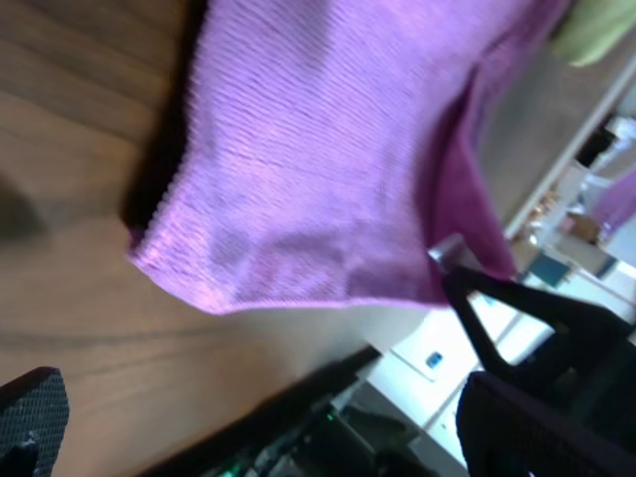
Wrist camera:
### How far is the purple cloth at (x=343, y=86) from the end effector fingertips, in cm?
11.4 cm

